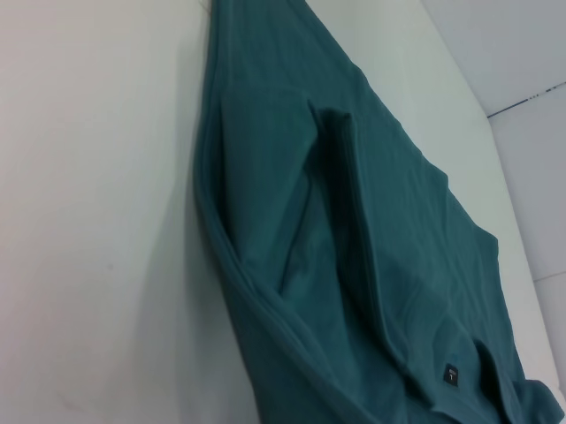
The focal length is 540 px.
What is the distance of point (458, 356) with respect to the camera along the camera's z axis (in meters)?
0.414

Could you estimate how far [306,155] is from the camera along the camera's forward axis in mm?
269

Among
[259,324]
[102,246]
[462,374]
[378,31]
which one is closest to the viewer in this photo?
[102,246]

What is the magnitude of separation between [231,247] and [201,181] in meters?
0.036

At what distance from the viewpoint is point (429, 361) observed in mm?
342

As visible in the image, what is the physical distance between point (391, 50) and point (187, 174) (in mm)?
479

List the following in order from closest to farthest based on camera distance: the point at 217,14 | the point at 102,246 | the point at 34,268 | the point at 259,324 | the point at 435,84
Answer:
the point at 34,268
the point at 102,246
the point at 259,324
the point at 217,14
the point at 435,84

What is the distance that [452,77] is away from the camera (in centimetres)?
95.6

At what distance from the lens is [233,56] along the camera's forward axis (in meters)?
0.307

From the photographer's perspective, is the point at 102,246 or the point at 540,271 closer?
the point at 102,246

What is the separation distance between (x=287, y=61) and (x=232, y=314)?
0.702 feet

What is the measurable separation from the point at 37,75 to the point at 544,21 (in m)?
0.999

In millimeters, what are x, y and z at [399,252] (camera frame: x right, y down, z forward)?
(97, 29, 429)

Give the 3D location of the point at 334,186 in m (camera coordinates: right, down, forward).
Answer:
(0.032, -0.016, 0.296)

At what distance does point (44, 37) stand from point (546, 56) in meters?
1.040

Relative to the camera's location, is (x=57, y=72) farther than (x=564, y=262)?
No

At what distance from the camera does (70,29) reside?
21.5 cm

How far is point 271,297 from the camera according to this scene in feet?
0.746

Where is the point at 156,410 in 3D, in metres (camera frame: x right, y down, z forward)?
(-0.041, 0.067, 0.187)

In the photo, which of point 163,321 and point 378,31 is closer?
point 163,321

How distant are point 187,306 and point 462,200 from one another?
1.807ft

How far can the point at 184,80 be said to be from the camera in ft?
0.881

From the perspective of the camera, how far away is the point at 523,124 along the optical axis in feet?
3.584
